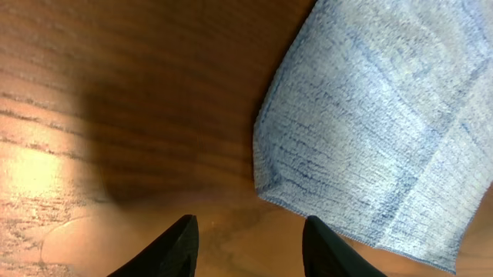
Measure how far the blue cloth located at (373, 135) is from the gripper's fingertips. I need it in cm. Just the number.
=> 11.6
